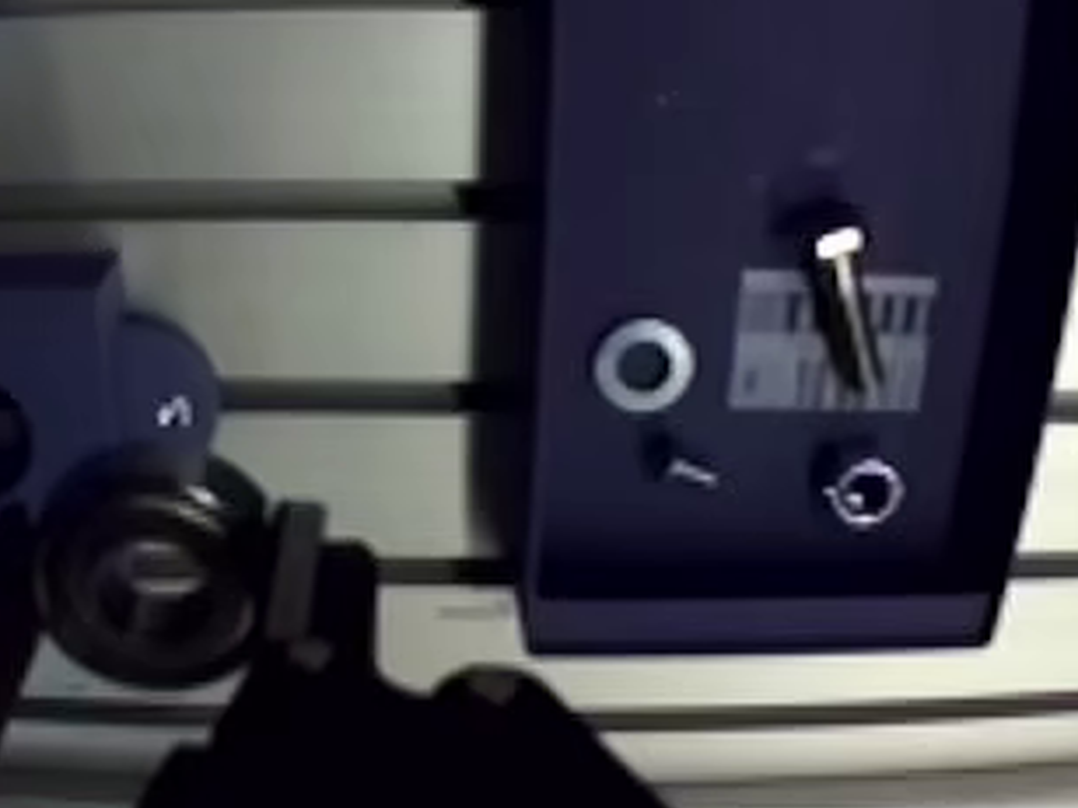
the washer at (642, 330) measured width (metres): 0.024
